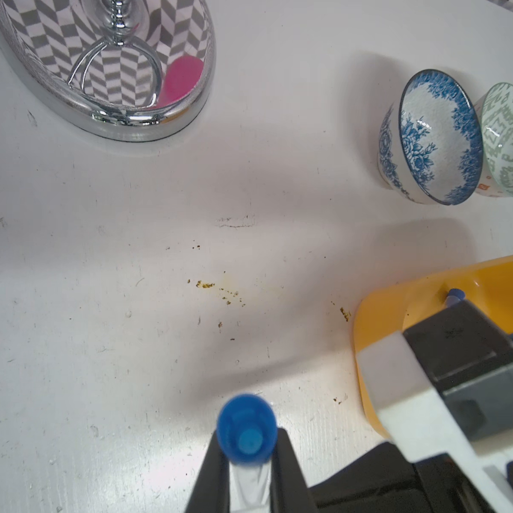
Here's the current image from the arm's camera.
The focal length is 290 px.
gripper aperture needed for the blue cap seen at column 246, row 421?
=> About 17 mm
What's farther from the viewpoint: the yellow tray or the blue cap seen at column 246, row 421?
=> The yellow tray
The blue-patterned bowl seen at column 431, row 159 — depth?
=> About 328 mm
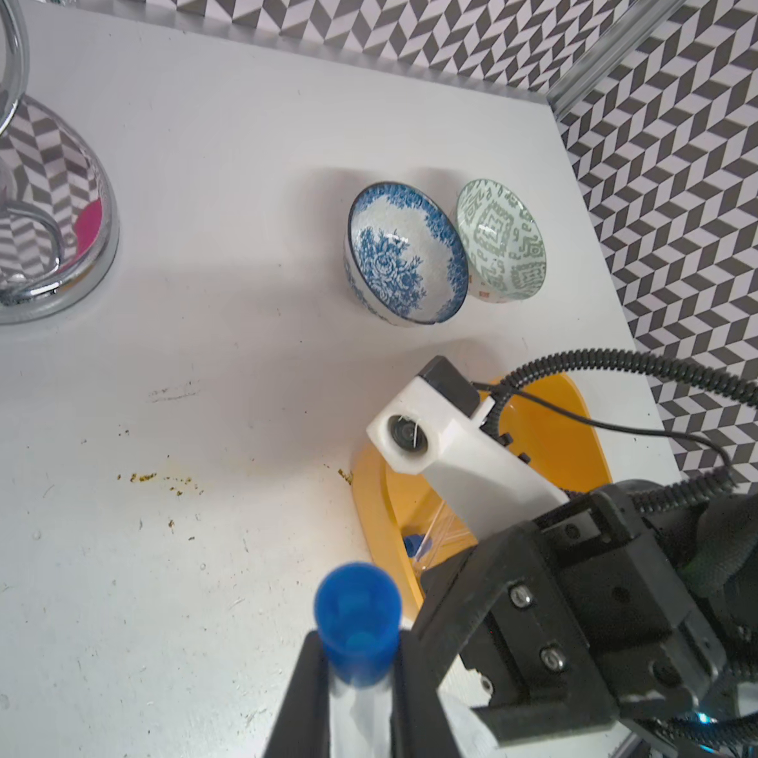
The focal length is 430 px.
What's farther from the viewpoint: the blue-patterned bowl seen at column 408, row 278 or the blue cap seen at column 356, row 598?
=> The blue-patterned bowl
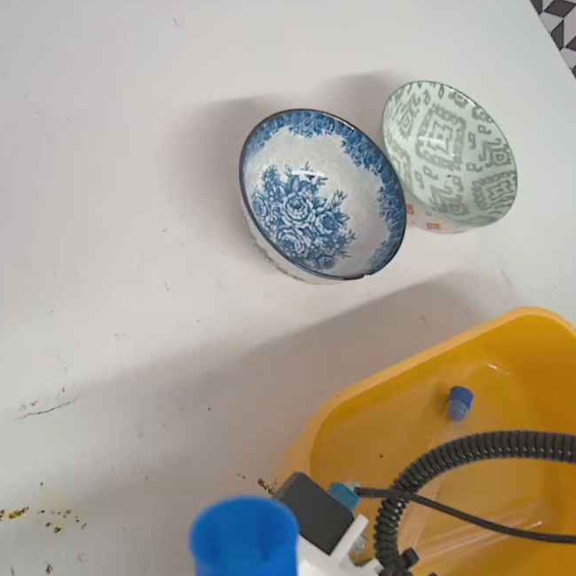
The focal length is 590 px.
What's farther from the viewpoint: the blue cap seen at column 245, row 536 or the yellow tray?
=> The yellow tray
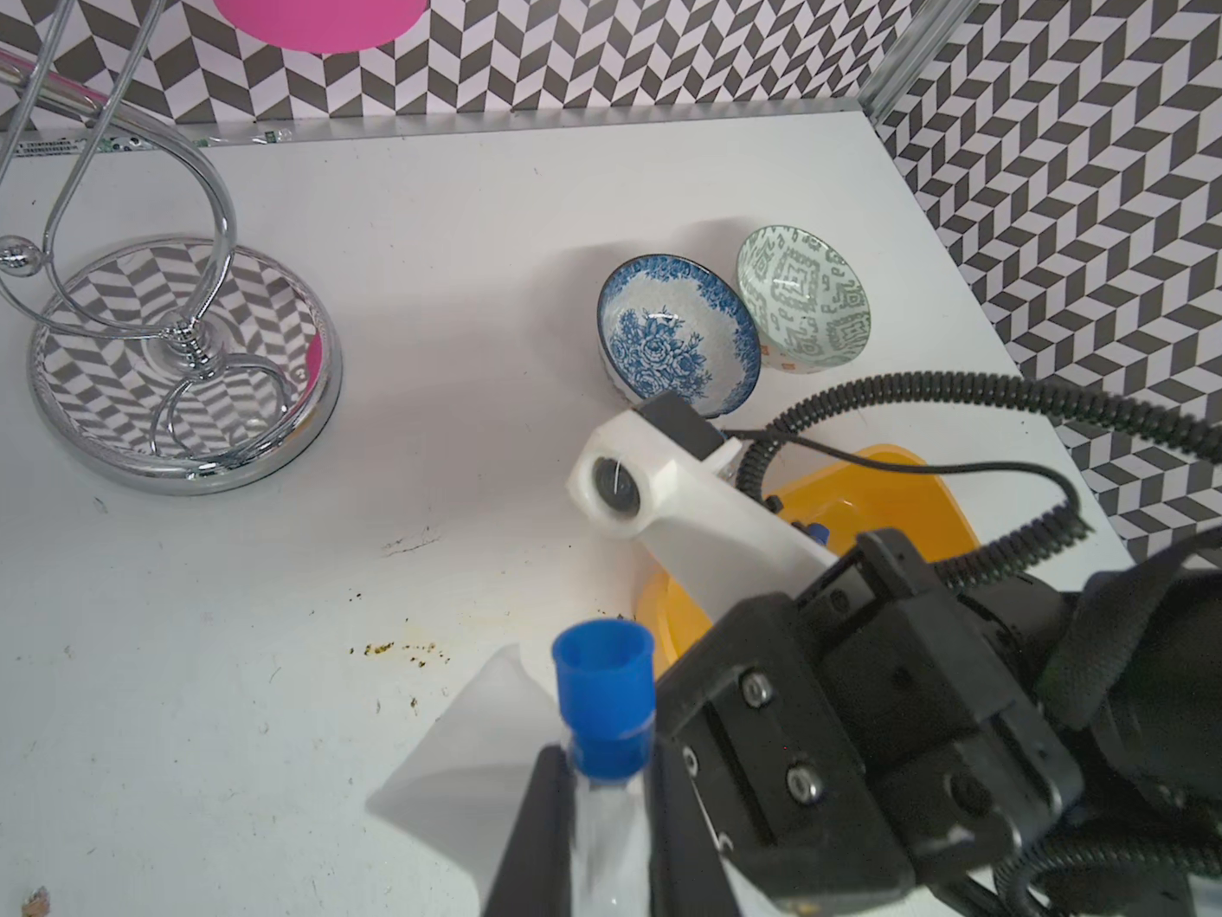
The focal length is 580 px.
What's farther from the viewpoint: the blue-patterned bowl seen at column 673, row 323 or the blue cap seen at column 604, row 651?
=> The blue-patterned bowl
